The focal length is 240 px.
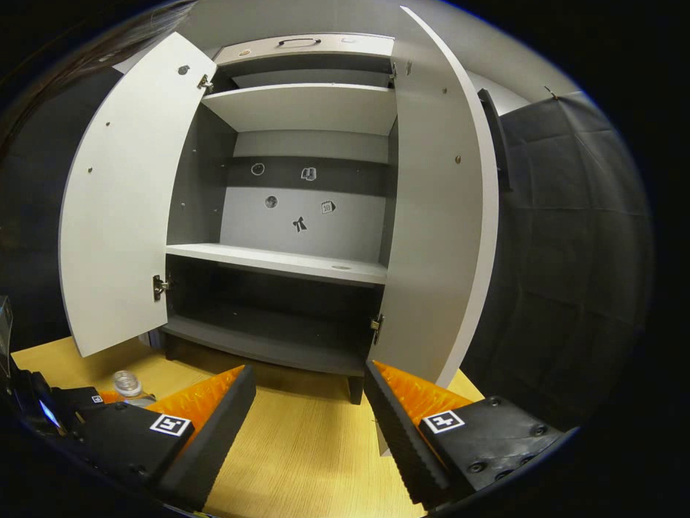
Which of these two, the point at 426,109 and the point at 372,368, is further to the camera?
the point at 426,109

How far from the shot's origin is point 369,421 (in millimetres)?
407

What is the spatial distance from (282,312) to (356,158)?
1.853ft

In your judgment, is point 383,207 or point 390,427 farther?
point 383,207

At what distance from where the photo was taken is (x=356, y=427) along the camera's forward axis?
0.38 meters

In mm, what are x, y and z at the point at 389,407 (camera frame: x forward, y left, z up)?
(92, -25, -80)

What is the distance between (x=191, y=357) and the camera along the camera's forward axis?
0.51 meters

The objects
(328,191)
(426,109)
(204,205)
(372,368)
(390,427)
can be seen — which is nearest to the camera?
(390,427)

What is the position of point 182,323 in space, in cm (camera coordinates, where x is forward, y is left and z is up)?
(46.4, 39.7, -18.4)

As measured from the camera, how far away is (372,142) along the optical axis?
61.8 cm

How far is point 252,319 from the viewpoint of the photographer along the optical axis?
0.59 metres

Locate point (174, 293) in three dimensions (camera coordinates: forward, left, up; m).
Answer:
(0.443, 0.399, -0.094)

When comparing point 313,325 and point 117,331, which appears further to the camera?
point 313,325

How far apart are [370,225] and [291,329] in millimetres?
384

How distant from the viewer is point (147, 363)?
0.41 meters

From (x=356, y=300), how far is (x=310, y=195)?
368 mm

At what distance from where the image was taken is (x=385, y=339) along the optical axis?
360 mm

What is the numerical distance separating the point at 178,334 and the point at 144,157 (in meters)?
0.45

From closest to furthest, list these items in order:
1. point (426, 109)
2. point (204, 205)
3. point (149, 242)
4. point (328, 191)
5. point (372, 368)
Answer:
1. point (372, 368)
2. point (426, 109)
3. point (149, 242)
4. point (204, 205)
5. point (328, 191)

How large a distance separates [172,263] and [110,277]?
18.3 cm

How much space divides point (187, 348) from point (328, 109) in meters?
0.87

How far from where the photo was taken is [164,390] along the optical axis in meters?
0.34

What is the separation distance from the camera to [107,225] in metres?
0.23
